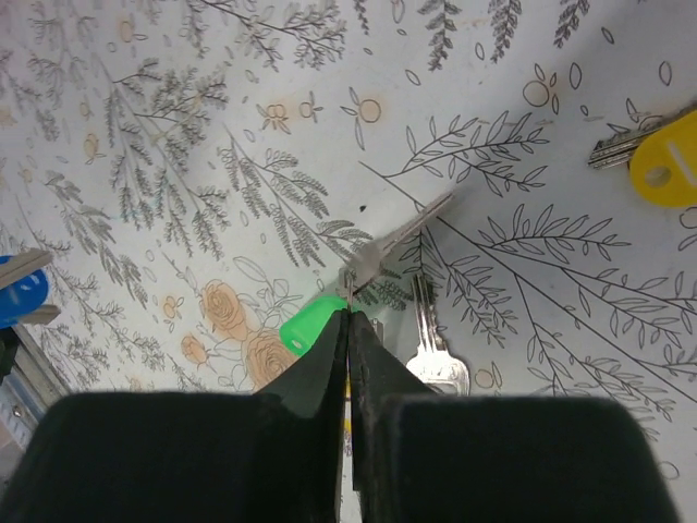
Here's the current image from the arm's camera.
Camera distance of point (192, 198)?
About 20.7 centimetres
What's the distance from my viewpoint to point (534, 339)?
About 14.7 centimetres
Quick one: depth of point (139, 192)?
About 22.4 centimetres
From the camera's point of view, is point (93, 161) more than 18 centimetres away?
Yes
